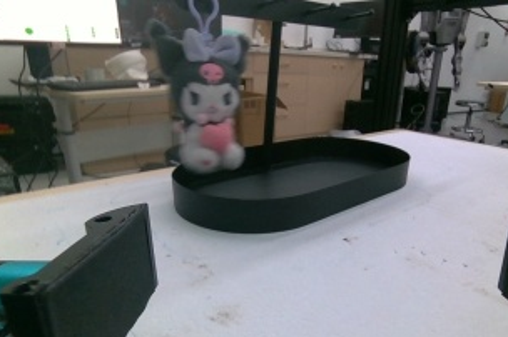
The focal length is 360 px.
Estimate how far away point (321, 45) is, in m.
3.352
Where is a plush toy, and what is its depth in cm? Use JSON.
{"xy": [203, 62], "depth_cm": 32.5}
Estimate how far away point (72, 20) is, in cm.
141.9
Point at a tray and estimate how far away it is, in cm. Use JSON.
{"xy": [304, 179], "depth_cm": 43.0}
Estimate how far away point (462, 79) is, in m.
4.320
